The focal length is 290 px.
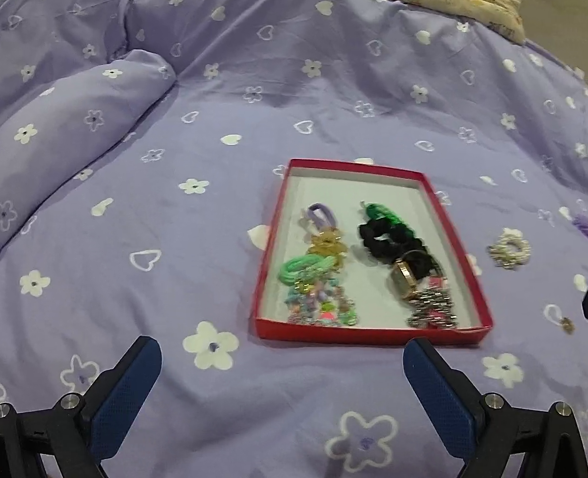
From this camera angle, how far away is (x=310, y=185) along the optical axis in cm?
42.0

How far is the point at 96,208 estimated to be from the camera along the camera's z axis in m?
0.343

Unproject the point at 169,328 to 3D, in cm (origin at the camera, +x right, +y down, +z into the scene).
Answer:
(-10.2, 7.2, 21.3)

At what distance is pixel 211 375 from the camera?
0.186 m

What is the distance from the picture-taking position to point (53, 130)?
340mm

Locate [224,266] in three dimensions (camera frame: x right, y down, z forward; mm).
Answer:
(-70, 28, 284)

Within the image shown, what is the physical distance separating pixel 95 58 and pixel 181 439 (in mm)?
881

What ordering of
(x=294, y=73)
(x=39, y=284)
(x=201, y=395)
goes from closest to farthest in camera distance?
(x=201, y=395), (x=39, y=284), (x=294, y=73)

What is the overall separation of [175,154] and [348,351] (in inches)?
16.84

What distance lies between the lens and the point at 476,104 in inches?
20.84

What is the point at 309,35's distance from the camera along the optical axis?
0.510m

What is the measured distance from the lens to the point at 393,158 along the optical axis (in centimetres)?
49.4

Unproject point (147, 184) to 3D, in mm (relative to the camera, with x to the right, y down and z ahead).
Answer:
(-222, -86, 396)

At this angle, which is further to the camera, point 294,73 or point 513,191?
point 294,73

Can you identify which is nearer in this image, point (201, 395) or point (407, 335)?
point (201, 395)

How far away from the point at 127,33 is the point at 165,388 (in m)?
0.861

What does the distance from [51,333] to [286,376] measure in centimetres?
23.0

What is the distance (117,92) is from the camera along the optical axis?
457 millimetres

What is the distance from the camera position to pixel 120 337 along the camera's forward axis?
0.208 metres

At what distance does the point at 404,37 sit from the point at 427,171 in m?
0.336

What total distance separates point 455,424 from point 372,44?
657 mm

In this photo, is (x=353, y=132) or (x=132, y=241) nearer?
(x=132, y=241)

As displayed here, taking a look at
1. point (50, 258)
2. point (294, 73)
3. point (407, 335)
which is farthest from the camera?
point (294, 73)
